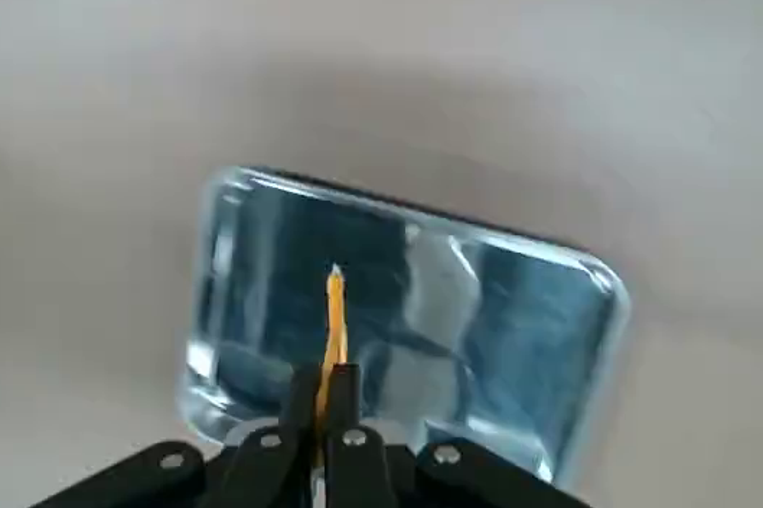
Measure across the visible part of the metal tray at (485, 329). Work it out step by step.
True size: about 27.5 cm
Opposite edges: (198, 300), (608, 354)
Apparent size = sqrt((608 - 198)^2 + (354 - 300)^2) = 414 px
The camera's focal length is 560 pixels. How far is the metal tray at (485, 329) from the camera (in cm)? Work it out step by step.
Depth = focal length * true size / apparent size = 560 * 27.5 / 414 = 37.2 cm
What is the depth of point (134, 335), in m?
0.432
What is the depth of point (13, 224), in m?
0.445
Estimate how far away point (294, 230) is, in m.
0.378
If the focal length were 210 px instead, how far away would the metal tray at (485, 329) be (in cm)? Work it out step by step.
Depth = focal length * true size / apparent size = 210 * 27.5 / 414 = 13.9 cm
